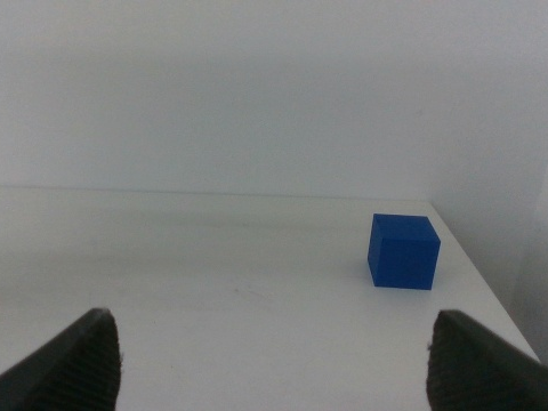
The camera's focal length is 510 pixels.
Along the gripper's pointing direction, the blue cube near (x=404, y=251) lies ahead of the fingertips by 33 cm.
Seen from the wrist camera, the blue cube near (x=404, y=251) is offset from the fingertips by 13 cm right.
